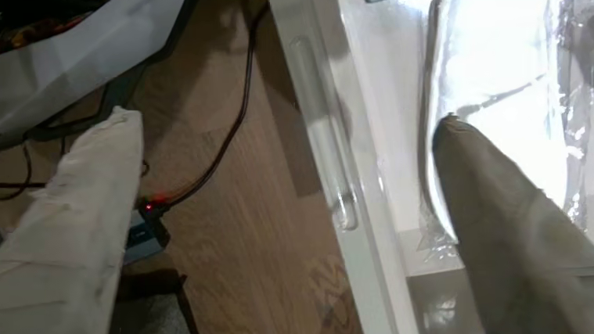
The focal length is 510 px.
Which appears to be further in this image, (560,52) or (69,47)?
(69,47)

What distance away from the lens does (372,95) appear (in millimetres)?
476

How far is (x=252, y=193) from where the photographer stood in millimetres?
965

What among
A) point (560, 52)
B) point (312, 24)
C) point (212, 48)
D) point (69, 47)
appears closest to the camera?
point (312, 24)

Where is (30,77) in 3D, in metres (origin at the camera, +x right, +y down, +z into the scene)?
(-0.366, -0.122, 0.651)

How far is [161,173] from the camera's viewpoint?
38.30 inches

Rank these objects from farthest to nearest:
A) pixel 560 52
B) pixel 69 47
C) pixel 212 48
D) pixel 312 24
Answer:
pixel 212 48
pixel 69 47
pixel 560 52
pixel 312 24

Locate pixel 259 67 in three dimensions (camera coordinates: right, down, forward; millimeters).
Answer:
(-68, -174, 874)

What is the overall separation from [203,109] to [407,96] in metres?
0.519

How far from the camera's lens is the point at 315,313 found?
1.050 meters

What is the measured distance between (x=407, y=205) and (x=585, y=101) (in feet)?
0.589

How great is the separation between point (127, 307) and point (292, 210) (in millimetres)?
388

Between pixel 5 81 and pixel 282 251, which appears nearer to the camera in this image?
pixel 5 81

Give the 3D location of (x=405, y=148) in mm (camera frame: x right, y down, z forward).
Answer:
(101, -18, 492)

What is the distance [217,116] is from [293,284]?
378 millimetres

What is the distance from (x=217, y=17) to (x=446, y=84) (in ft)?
1.663

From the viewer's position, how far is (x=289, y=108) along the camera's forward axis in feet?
2.926

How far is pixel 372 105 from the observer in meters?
0.480

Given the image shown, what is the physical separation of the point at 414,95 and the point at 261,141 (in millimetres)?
481

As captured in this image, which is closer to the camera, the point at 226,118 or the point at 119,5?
the point at 119,5

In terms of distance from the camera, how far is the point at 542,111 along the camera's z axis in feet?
1.538

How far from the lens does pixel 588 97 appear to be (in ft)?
1.520

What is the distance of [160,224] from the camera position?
1013 mm
